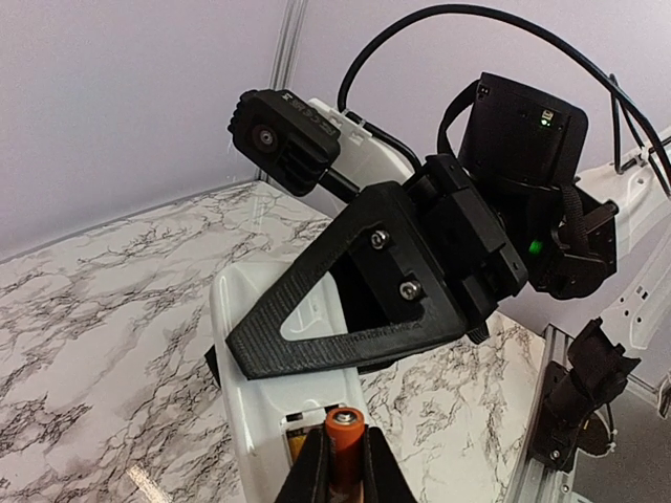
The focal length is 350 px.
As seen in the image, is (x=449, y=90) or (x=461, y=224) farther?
(x=449, y=90)

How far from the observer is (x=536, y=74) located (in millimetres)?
468

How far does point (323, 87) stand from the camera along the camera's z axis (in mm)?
703

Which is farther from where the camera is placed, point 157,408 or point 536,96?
point 157,408

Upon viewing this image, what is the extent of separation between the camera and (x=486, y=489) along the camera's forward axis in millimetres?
300

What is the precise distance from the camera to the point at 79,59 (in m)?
0.376

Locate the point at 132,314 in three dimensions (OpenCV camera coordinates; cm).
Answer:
(-26.4, 7.1, 39.1)

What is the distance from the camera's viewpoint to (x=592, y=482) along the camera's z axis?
309mm

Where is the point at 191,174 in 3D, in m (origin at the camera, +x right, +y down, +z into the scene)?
(-0.316, -0.178, 0.685)

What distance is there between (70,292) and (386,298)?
0.462 m

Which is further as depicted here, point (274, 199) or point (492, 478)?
point (274, 199)

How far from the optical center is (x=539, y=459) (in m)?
0.335

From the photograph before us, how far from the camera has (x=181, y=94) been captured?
0.571 metres

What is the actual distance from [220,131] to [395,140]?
63.9 cm

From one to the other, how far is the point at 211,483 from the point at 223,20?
726mm

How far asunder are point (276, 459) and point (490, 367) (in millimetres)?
451

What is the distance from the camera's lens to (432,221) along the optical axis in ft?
0.431

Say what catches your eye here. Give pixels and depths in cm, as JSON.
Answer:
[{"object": "orange battery", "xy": [344, 430], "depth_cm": 8.5}, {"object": "remote", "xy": [283, 394], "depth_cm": 10.2}]
